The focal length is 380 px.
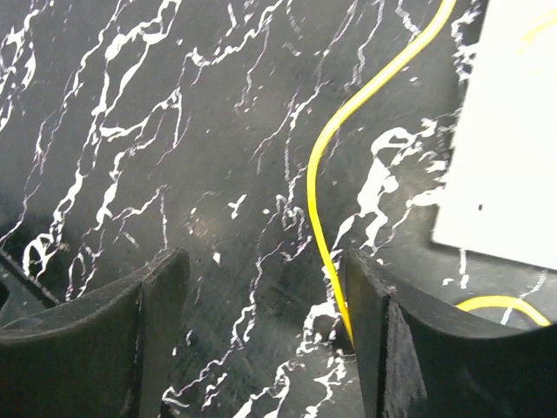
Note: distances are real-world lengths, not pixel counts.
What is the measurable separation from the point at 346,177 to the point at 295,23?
10.3 cm

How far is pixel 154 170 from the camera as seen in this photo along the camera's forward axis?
260mm

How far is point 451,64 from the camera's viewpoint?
200 millimetres

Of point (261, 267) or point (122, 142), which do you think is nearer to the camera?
point (261, 267)

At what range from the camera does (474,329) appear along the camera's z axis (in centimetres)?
6.6

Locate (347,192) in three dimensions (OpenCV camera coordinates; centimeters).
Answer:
(3.9, -0.9, 21.3)

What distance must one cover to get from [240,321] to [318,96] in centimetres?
14.3

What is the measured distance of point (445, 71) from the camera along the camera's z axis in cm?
20.1

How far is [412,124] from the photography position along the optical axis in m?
0.204

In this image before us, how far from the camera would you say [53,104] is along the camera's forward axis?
29.9cm

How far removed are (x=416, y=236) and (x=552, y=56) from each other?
0.110 m

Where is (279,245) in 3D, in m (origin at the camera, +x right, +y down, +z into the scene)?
(0.001, 0.021, 0.223)

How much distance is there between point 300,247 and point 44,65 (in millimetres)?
261

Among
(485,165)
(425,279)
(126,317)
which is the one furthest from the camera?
(425,279)

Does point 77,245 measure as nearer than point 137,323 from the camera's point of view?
No

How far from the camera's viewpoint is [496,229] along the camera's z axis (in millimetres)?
150

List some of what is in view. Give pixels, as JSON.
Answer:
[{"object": "loose cable", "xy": [311, 191]}]

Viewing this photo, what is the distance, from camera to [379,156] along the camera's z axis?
20.9 cm
